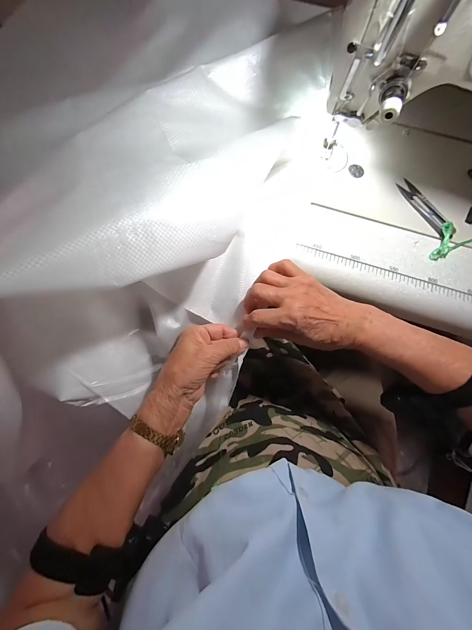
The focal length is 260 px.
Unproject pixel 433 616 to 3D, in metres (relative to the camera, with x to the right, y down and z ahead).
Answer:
(0.116, 0.177, 0.155)

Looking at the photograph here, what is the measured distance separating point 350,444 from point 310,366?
0.414 ft

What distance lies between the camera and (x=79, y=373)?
26.1 centimetres

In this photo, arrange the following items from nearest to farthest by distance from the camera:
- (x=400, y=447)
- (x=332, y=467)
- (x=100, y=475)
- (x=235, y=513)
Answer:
(x=235, y=513)
(x=100, y=475)
(x=332, y=467)
(x=400, y=447)

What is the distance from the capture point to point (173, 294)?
0.320m

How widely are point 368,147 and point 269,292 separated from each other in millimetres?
279

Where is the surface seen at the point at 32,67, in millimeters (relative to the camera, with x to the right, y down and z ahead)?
(-294, -357, 380)

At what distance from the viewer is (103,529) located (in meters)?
0.236

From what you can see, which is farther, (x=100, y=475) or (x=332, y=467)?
(x=332, y=467)

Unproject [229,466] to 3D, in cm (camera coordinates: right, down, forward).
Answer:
(-0.8, 18.4, 32.0)

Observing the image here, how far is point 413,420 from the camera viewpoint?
0.313m

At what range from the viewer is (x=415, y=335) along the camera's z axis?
0.277 m

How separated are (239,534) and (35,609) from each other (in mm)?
179

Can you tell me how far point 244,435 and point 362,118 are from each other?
1.375 feet

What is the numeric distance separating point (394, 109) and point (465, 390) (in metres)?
0.273

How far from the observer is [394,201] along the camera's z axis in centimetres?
36.0

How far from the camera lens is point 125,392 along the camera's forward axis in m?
0.298

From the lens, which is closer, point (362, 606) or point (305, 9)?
point (362, 606)

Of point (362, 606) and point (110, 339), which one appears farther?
point (110, 339)

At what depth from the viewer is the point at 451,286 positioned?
32.8cm

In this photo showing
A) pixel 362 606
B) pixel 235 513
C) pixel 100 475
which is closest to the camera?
pixel 362 606

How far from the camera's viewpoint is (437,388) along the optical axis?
0.882 feet

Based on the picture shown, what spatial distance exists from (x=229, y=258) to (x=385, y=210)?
224 mm
